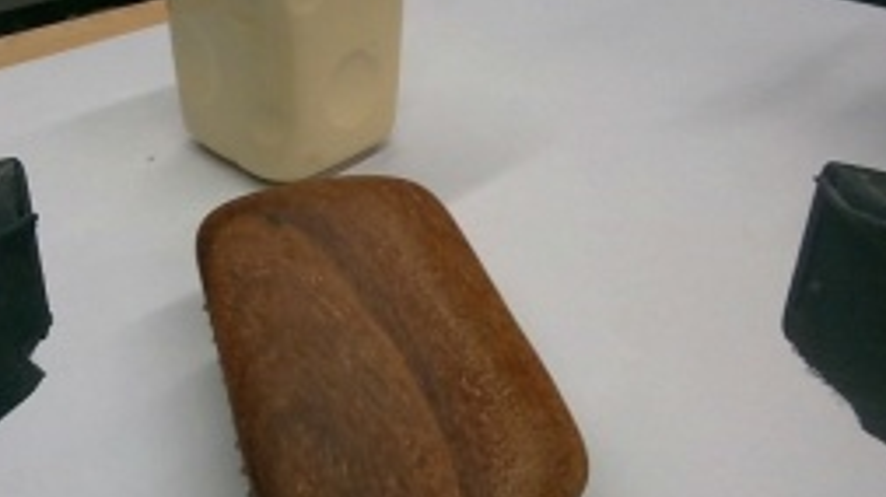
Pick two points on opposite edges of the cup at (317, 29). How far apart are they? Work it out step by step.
Real size ≈ 9.7 cm
Edge pixels: (169, 29), (400, 29)
Size in pixels = 400 − 169 = 231 px
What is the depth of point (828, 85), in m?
0.430
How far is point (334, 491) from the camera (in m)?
0.163
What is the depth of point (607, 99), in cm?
41.3
